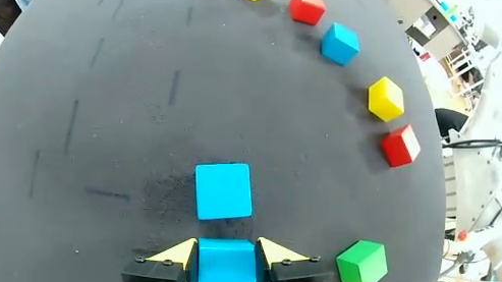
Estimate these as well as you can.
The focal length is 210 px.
**In top-left-origin pixel coordinates, is the y of the yellow cube at (385, 94) minus the y of the red cube at (305, 5) positive or negative?**
positive

**Which side of the blue cube at (222, 183), right or left from the camera's view, is nearer to the yellow cube at (385, 94) for a hand to reach in?**
right

**Sliding the yellow cube at (385, 94) straight sideways out of the frame, which way is the shorter trip, right or left?**
right

**A scanner reads this picture one horizontal line at a time, beginning with the bottom line. Which of the blue cube at (222, 183) or the green cube at (363, 262) does it reach first?**
the green cube

**To drag a cursor across this photo from the blue cube at (222, 183) to the green cube at (363, 262), which way would you move the mouse, right or left?**
right

